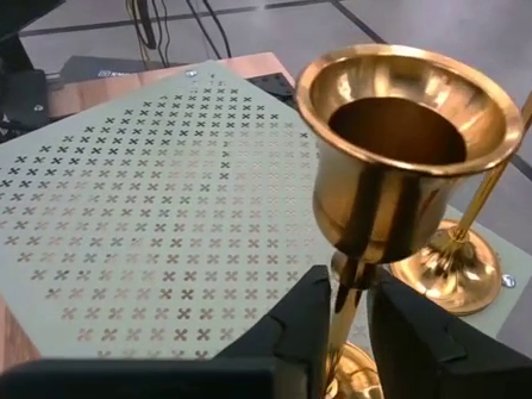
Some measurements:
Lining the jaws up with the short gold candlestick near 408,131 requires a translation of 0.011 m to the right and 0.043 m up.
